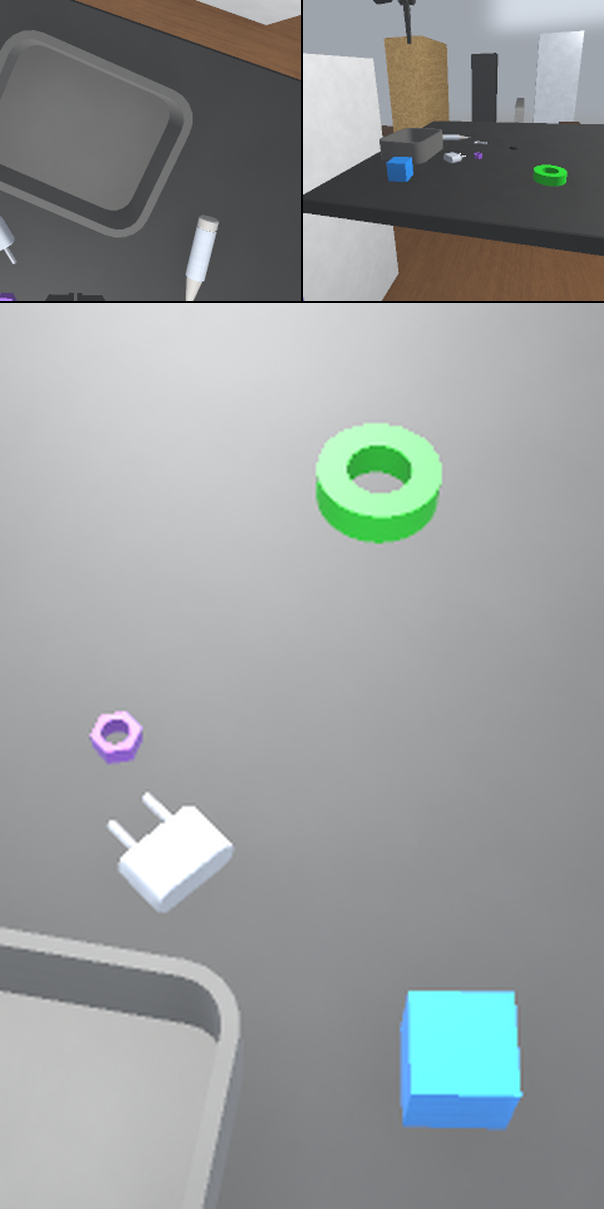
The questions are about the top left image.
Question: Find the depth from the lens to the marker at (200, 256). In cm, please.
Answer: 38.0 cm

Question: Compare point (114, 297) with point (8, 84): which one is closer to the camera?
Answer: Point (8, 84)

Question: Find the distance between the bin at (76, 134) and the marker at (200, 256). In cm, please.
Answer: 15.2 cm

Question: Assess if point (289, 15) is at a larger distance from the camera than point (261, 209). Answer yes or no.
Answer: Yes

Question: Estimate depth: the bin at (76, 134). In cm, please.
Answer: 35.6 cm

